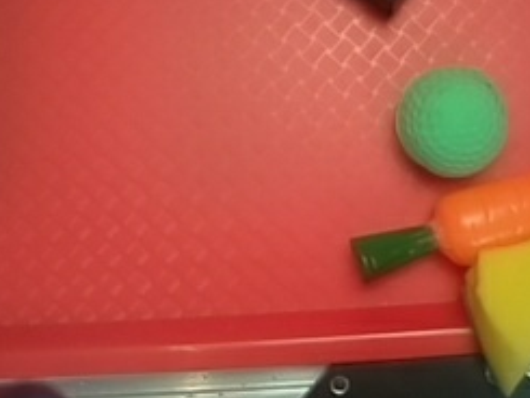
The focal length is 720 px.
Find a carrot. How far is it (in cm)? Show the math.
Pixel: (502, 213)
Edges: (501, 181), (523, 240)
Apparent size = sqrt((523 - 501)**2 + (240 - 181)**2) = 63 px
Real size ~ 2.5 cm
Distance from the camera = focal length * real size / apparent size = 720 * 2.5 / 63 = 28.6 cm
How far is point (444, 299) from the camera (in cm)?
30.5
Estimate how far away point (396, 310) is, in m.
0.302
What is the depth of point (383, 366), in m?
0.288
